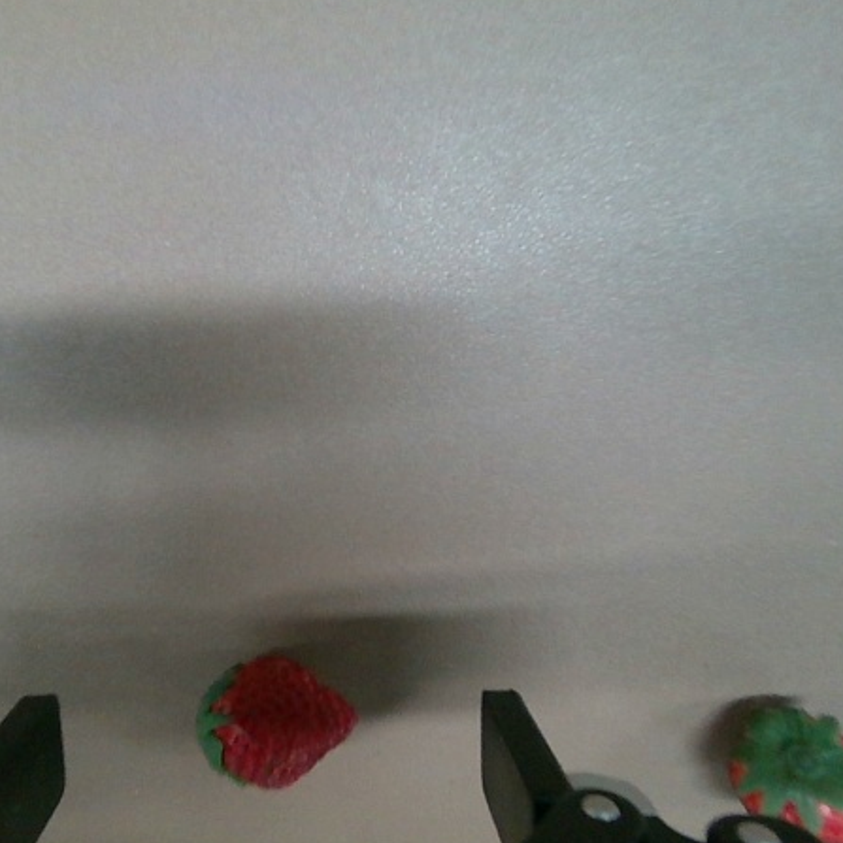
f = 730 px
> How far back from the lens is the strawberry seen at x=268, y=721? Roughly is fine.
0.18 metres from the camera.
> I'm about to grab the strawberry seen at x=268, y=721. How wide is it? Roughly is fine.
It's about 0.03 metres across.
